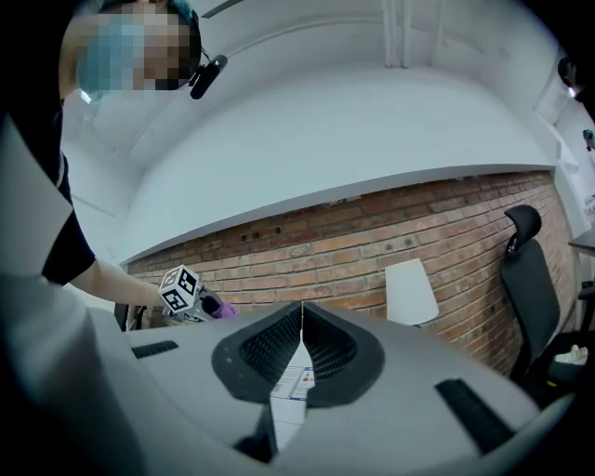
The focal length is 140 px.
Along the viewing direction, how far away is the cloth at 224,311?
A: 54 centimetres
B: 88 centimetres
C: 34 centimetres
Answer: C
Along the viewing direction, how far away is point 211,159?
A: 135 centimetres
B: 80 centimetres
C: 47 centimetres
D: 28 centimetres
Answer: B
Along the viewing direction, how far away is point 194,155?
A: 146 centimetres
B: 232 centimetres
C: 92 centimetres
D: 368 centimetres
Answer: C
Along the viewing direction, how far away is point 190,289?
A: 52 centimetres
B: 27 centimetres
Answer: B
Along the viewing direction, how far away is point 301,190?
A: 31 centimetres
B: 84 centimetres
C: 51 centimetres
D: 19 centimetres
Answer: C
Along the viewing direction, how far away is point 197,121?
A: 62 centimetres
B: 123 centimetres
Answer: B
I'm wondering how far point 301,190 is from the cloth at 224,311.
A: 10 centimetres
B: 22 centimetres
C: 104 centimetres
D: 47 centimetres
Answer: D
